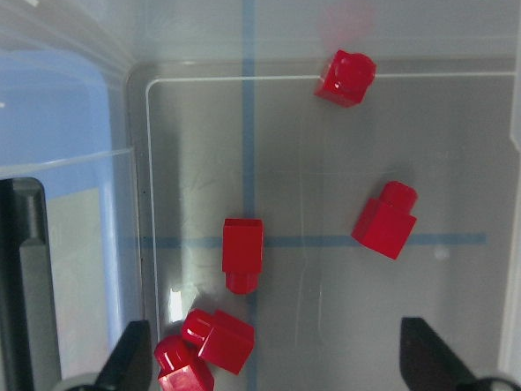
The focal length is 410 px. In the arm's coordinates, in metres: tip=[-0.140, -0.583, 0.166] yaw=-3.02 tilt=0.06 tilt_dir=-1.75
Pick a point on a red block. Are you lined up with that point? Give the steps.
Red block: at (242, 251)
Spot straight below the gripper: (255, 244)
Gap right in the image ≈ -0.010 m
Gap up in the image ≈ -0.005 m
Image right, in the arm's axes = (cos(yaw), sin(yaw)) = (cos(-3.02), sin(-3.02)) = (-0.993, -0.121)
Image up, in the arm's axes = (-sin(yaw), cos(yaw)) = (0.121, -0.993)
Move = gap right × image right + gap up × image up = -0.010 × (-0.993, -0.121) + (-0.005) × (0.121, -0.993) = (0.009, 0.006) m
Target = tip + move = (-0.140, -0.583) + (0.009, 0.006) = (-0.131, -0.577) m
Distance to move = √(0.009² + 0.006²) = 0.011 m
Lined up (within 0.02 m)? 0.011 < 0.02, so yes
